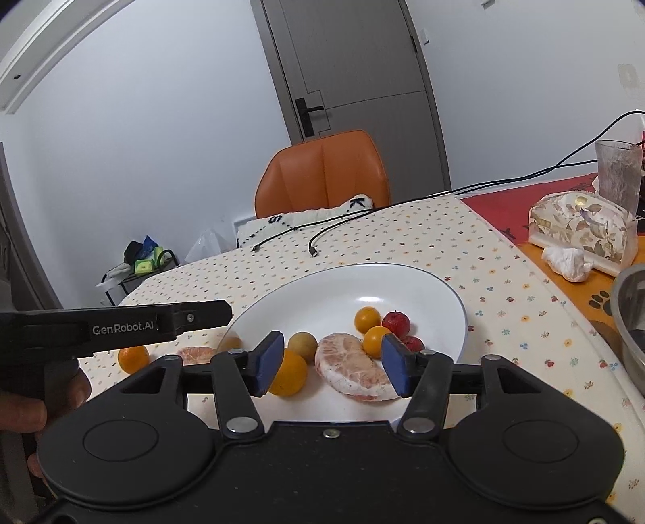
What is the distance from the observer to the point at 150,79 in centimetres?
139.7

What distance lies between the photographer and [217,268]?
545 mm

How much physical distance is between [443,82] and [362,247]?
1.421 metres

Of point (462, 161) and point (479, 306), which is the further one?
point (462, 161)

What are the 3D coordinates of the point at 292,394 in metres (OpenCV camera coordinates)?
(-0.030, 0.097, 0.215)

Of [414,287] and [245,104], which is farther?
[245,104]

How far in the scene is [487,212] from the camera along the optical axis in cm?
44.5

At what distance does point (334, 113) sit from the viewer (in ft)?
5.152

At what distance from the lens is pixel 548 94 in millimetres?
621

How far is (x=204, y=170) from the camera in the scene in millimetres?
1693

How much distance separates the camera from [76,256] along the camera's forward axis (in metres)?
1.887

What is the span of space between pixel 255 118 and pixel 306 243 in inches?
54.72

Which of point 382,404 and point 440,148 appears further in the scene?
point 440,148

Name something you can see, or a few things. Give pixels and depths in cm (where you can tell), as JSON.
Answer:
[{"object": "plate", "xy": [444, 290], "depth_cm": 23.8}, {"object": "brown fruit", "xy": [302, 342], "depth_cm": 24.2}, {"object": "tissue box", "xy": [581, 230], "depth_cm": 24.4}, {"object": "peeled pomelo segment", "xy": [355, 373], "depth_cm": 19.8}, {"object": "glass", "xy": [619, 173]}]

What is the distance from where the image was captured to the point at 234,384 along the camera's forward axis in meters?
0.074

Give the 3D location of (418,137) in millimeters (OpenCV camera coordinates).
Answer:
(518, -772, 1638)

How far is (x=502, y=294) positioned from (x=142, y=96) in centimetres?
215.0

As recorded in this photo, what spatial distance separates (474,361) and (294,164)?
92.4cm
